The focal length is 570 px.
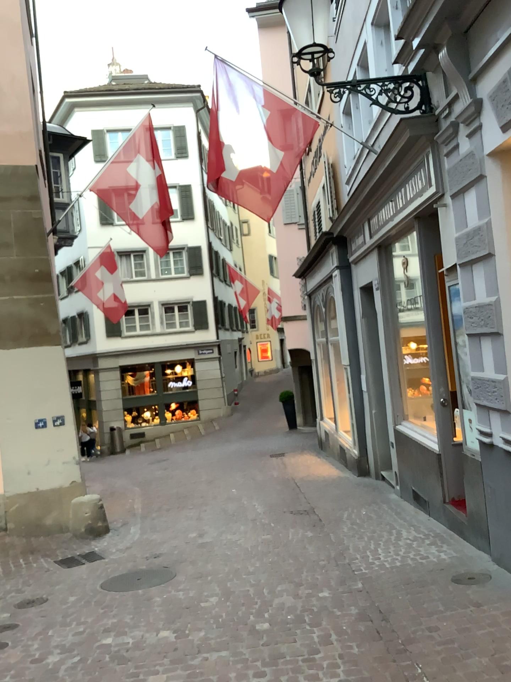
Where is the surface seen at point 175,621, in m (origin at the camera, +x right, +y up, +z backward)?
(-0.55, -2.01, -4.02)

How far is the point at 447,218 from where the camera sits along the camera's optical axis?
178 inches

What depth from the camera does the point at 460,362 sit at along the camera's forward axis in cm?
468

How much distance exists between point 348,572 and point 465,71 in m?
3.89

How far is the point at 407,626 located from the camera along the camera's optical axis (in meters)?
3.58

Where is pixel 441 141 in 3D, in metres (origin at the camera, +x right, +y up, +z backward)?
(1.48, 1.52, -4.52)

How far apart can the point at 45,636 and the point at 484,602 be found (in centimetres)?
300

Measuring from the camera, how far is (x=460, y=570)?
14.4 ft

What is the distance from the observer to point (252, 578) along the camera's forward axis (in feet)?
15.5

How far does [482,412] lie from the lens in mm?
4434

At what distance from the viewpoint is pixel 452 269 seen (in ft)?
14.7

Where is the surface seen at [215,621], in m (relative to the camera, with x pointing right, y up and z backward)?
(-0.27, -1.98, -3.94)

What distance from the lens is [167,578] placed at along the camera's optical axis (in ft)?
16.2

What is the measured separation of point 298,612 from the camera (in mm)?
3949
